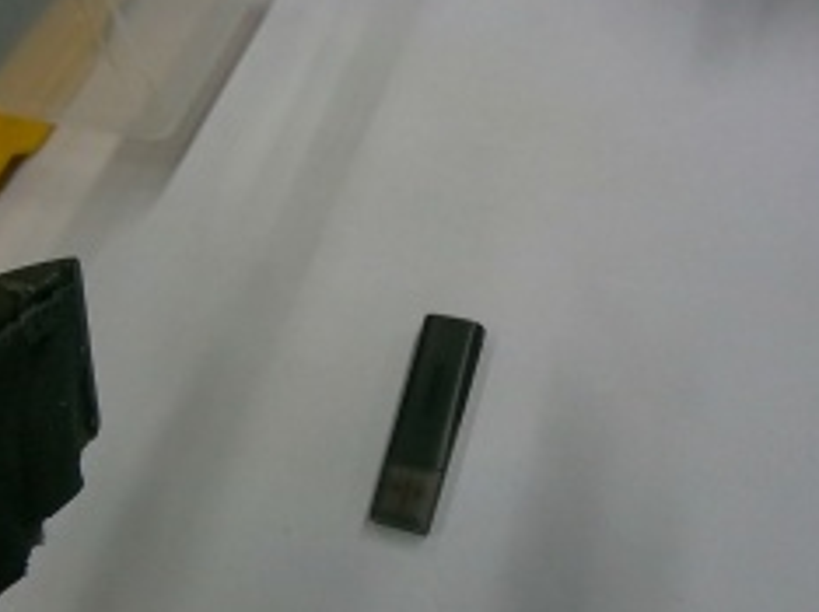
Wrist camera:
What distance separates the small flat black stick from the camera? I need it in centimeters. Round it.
21 cm
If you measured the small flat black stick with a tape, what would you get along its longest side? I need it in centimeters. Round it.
6 cm
